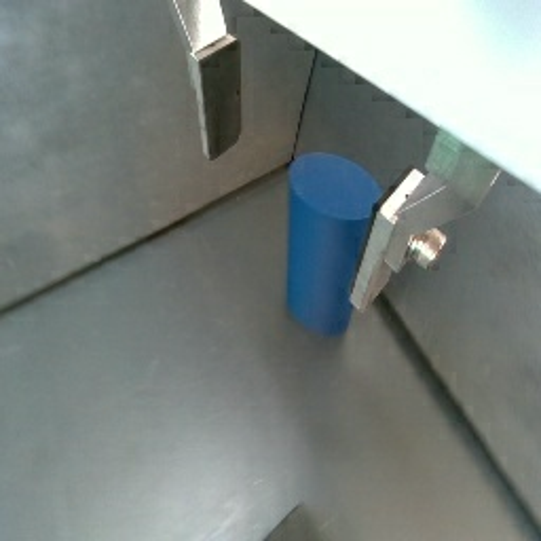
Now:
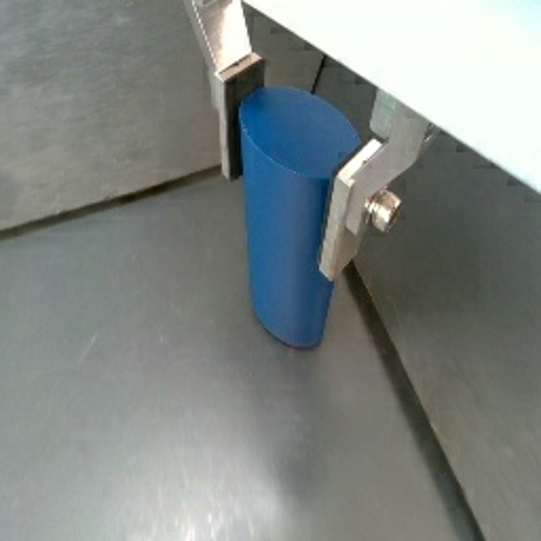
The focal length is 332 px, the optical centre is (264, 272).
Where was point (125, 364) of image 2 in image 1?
[188, 377]
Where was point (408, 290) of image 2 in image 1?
[405, 270]
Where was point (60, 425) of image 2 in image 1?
[144, 439]
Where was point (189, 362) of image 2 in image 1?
[240, 363]
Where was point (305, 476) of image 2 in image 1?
[349, 427]
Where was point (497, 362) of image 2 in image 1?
[476, 310]
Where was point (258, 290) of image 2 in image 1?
[295, 293]
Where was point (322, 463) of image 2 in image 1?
[359, 415]
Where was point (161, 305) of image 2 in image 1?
[206, 322]
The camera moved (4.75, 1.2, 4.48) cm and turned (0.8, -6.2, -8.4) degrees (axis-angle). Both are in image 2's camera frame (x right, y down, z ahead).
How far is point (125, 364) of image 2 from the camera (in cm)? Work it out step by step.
Same point in image 1: (188, 377)
Lens distortion: small, but non-square pixels can throw off triangulation
Depth by eye: about 20.3 cm
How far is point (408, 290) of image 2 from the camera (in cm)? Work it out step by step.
Same point in image 1: (405, 270)
Lens distortion: small
Corrected for the turn = (405, 270) rotated by (-0.8, 6.2, 8.4) degrees = (448, 299)
Parallax in x = 448 - 408 = 40 px
Pixels from centre = 448 - 264 = 184 px
Depth = (focal length * move right - pixels from centre * move ahead) / parallax = (332 * 4.75 - 184 * 4.48) / 40 = (1577 - 824.32) / 40 = 752.68 / 40 = 18.8 cm
